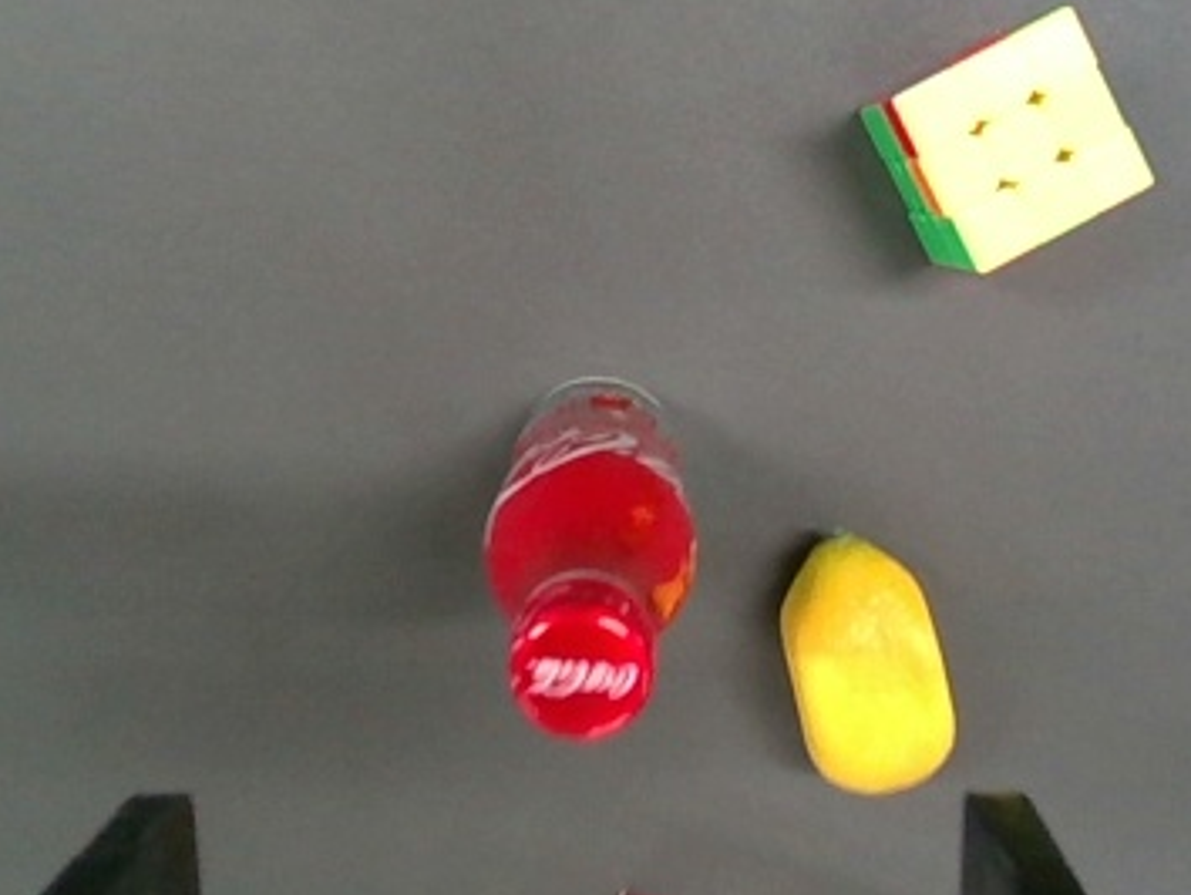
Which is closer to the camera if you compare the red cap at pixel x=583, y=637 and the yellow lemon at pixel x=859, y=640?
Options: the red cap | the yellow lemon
the red cap
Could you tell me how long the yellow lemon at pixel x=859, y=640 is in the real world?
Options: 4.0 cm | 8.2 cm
8.2 cm
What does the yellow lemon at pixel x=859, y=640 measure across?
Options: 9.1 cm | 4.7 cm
4.7 cm
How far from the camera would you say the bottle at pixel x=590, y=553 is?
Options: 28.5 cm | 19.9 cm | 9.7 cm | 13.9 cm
28.5 cm
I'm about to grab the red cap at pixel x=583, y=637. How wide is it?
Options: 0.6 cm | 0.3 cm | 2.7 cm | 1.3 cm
2.7 cm
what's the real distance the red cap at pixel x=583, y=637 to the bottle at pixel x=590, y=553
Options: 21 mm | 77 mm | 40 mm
40 mm
